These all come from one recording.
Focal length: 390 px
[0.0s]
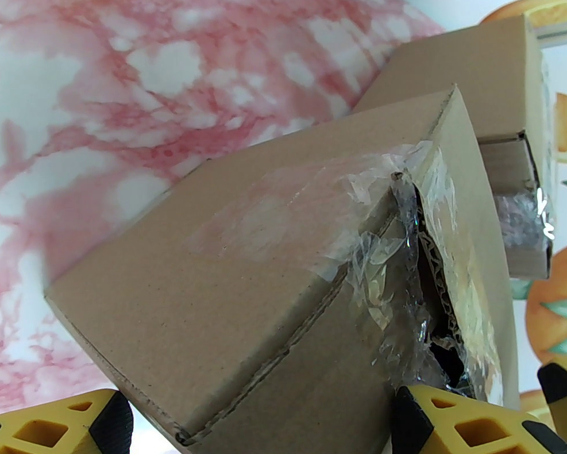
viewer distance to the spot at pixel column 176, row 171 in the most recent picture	225 mm
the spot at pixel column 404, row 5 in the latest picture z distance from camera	435 mm
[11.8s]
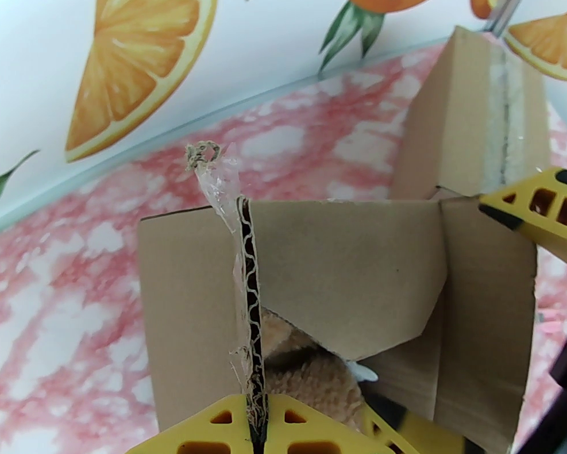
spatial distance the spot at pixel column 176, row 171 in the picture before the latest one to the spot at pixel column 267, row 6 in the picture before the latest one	164 mm
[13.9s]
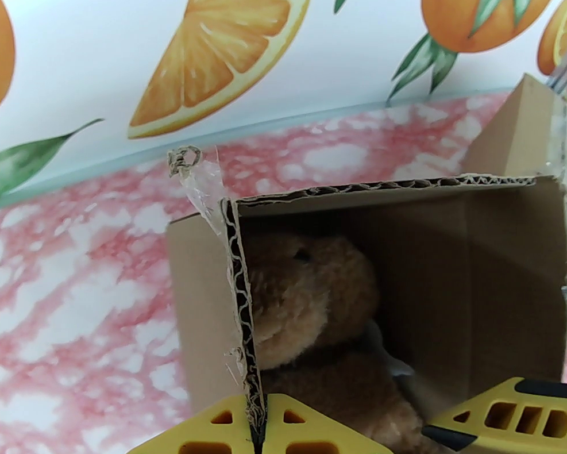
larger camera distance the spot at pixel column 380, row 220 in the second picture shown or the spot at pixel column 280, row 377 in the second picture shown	the spot at pixel column 280, row 377 in the second picture shown
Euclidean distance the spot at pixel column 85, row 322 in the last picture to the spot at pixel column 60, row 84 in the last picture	268 mm
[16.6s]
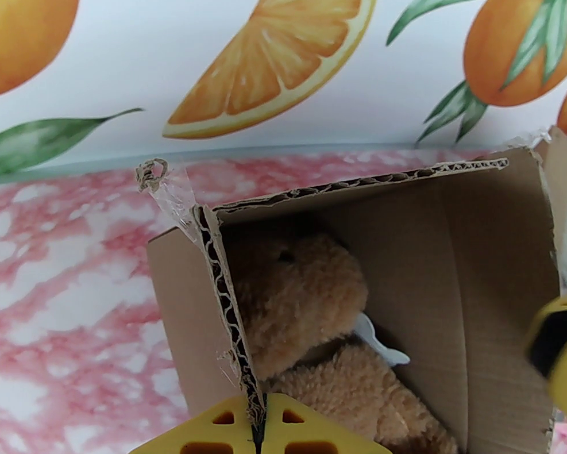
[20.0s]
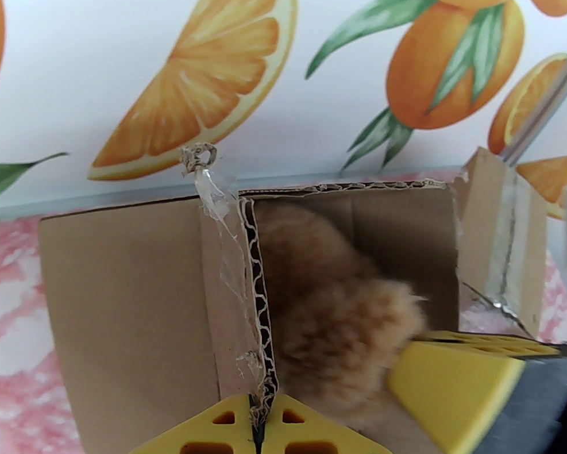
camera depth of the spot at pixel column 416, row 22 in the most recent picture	400 mm
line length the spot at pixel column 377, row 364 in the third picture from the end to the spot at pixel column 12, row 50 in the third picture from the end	415 mm
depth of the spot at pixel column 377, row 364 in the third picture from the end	220 mm
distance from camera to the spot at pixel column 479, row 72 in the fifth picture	506 mm
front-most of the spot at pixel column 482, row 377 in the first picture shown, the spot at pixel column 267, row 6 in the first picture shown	the spot at pixel column 482, row 377 in the first picture shown
